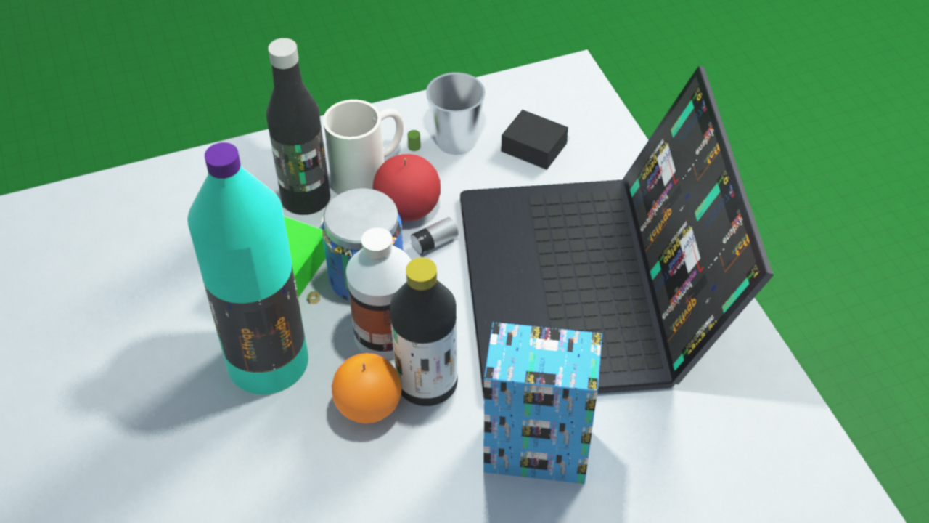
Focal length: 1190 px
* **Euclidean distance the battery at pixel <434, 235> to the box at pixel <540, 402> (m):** 0.34
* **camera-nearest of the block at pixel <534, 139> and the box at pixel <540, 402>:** box
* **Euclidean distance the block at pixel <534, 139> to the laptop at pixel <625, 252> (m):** 0.20
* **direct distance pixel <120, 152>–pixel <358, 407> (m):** 1.75
